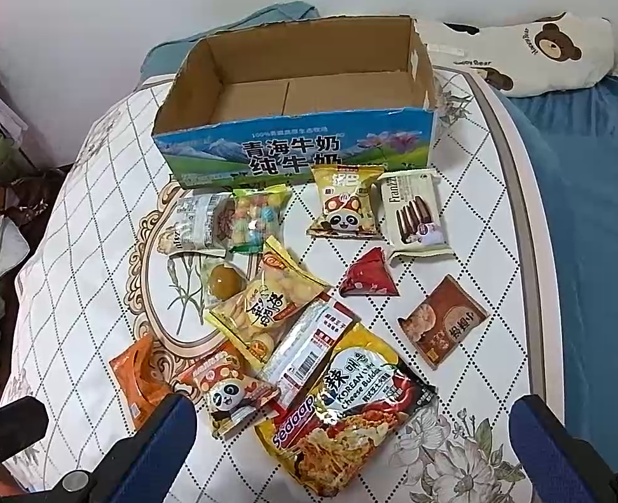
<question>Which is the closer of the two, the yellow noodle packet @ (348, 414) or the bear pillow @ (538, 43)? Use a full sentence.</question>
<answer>The yellow noodle packet @ (348, 414) and the bear pillow @ (538, 43) differ in depth, and the closer of them is the yellow noodle packet.</answer>
